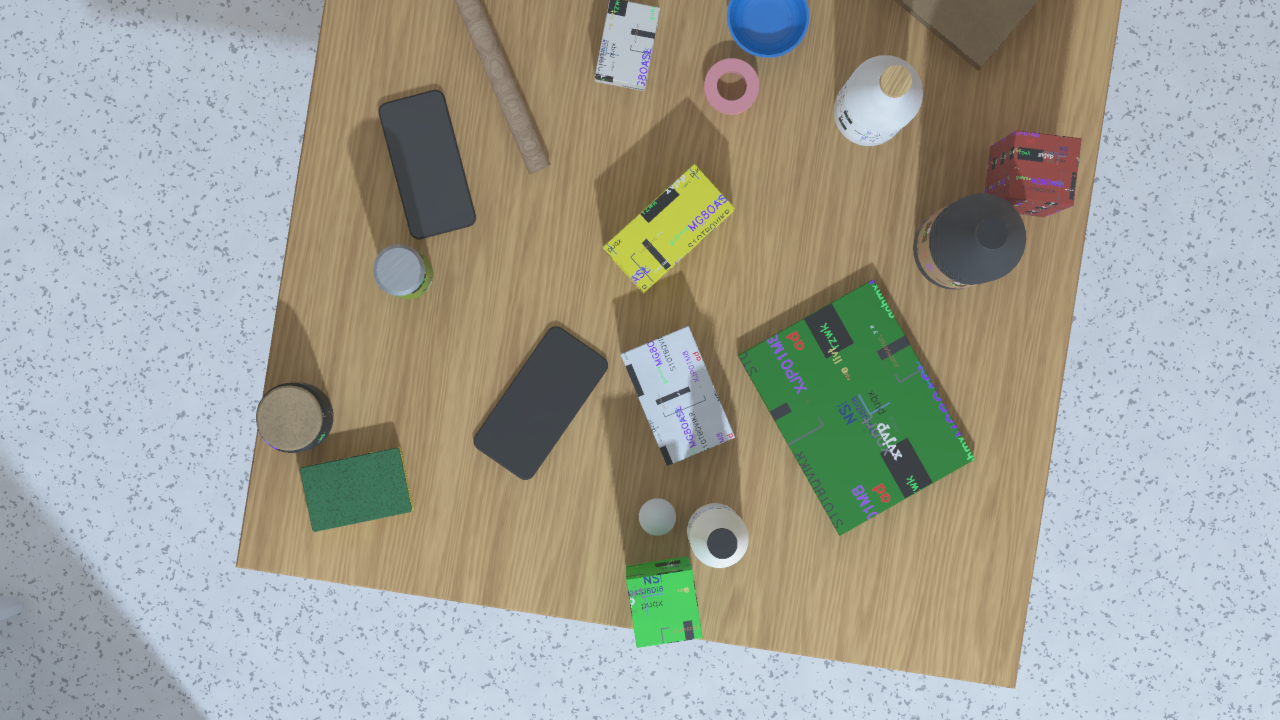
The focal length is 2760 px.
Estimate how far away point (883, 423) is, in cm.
294.2
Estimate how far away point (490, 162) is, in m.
2.961
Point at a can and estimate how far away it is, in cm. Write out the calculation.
Location: (403, 271)
Edges: (376, 258), (430, 285)
Size in the image = √((430 - 376)² + (285 - 258)²) = 60 px
Physical size ≈ 6.5 cm
Distance from the camera = focal length × physical size / size in the image = 2760 × 6.5 / 60 = 299.0 cm
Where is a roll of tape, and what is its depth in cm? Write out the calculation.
Location: (739, 70)
Edges: (731, 58), (731, 114)
Size in the image = 114 - 58 = 56 px
Physical size ≈ 6.0 cm
Distance from the camera = focal length × physical size / size in the image = 2760 × 6.0 / 56 = 295.7 cm
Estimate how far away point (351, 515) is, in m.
2.926
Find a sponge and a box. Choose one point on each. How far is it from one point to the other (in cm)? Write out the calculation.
Sponge: at (356, 489), depth ≈ 292.7 cm
Box: at (627, 44), depth ≈ 291.2 cm
Gap in the image plane ≈ 55.1 cm
Depth gap = 292.7 - 291.2 = 1.5 cm
Straight-line distance = √(gap in the image plane² + depth gap²) = √(55.1² + 1.5²) = 55.1 cm
